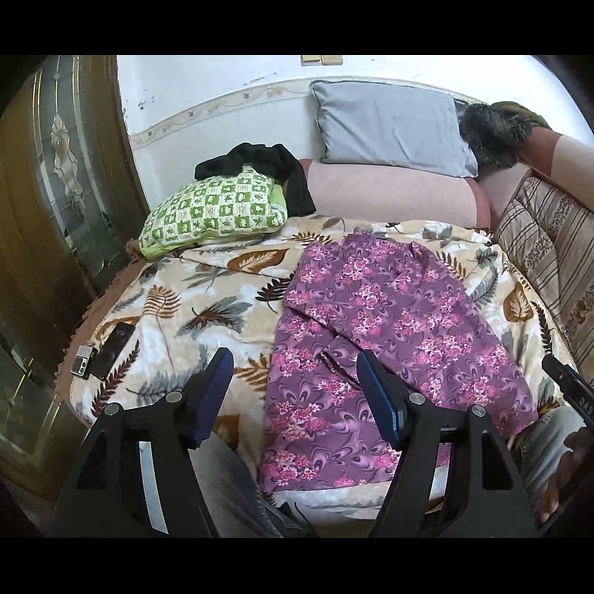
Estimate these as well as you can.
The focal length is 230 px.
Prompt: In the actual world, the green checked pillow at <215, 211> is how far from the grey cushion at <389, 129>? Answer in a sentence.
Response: The green checked pillow at <215, 211> and the grey cushion at <389, 129> sit about 0.684m from each other.

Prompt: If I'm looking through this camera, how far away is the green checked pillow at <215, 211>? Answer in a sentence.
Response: The camera is separated from the green checked pillow at <215, 211> by 0.616m.

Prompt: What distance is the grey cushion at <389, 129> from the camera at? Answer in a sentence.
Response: The grey cushion at <389, 129> appears at a camera distance of 0.612m.

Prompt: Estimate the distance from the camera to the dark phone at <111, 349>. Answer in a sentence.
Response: The depth of the dark phone at <111, 349> is 0.409m.

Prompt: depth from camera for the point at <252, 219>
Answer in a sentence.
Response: The depth at the point at <252, 219> is 0.630m.

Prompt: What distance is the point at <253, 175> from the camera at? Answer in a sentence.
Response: From the lens, the point at <253, 175> is about 0.677m away.

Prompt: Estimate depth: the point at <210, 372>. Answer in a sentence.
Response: The point at <210, 372> appears at a camera distance of 0.092m.

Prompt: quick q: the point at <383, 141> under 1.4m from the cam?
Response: yes

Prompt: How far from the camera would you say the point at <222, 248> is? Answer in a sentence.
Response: In camera coordinates, the point at <222, 248> has a depth of 0.671m.

